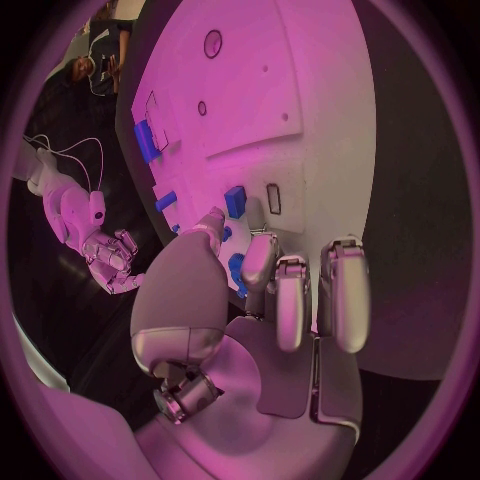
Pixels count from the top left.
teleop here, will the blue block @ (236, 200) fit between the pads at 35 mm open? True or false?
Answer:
True
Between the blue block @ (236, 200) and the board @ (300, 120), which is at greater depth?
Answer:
The blue block
